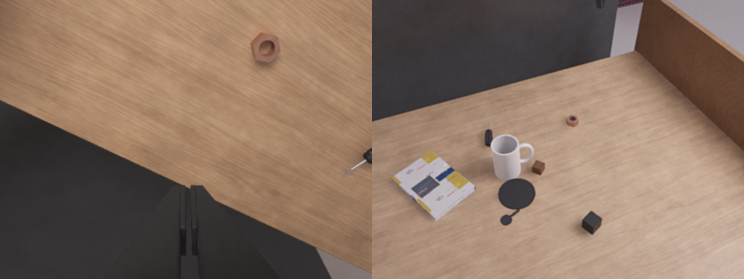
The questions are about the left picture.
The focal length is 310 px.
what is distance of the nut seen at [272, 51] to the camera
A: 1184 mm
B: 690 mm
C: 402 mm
C
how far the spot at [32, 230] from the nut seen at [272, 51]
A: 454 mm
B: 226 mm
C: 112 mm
A
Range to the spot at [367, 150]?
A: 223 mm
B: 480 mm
B
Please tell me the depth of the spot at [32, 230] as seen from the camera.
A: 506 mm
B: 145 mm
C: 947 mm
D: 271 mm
A
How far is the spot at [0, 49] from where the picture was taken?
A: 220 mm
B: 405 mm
B
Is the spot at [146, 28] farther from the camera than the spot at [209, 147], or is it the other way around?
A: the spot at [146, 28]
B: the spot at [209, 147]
B
